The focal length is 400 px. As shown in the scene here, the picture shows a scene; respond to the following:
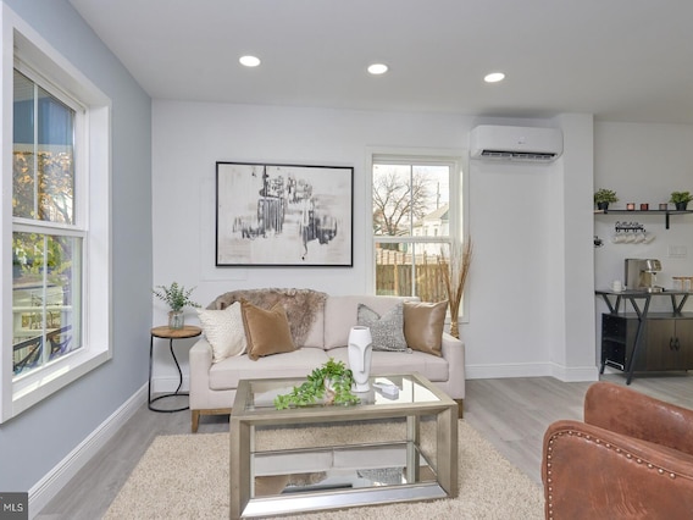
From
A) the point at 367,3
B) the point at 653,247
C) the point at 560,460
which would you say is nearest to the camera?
the point at 560,460

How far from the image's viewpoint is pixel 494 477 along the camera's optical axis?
2137mm

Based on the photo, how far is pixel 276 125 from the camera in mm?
3709

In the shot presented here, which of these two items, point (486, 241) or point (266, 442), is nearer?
point (266, 442)

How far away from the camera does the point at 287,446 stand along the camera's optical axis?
8.10 feet

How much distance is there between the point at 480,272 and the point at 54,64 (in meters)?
3.71

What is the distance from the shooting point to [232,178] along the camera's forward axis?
3613 mm

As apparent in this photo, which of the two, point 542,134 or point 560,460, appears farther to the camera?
point 542,134

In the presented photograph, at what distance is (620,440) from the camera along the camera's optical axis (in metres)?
1.20

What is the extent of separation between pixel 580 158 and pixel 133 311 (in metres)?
4.35

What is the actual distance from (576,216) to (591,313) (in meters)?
0.97

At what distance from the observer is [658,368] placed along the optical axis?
3.95m

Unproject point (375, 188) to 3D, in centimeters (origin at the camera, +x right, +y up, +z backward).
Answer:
(28, 71, -398)

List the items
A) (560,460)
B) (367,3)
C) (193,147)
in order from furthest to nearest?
(193,147), (367,3), (560,460)

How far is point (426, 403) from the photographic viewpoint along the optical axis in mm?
1968

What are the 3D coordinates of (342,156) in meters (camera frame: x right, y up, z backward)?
(-0.05, 0.99, -3.82)

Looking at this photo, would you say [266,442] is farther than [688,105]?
No

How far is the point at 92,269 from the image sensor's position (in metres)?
2.58

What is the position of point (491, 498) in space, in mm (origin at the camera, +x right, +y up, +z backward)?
(700, -1159, -1950)

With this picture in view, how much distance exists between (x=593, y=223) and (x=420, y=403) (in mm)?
3223

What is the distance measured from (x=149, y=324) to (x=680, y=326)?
5.04m

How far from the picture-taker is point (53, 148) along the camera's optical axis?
7.36 feet

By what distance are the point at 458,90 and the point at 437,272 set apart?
1701 millimetres
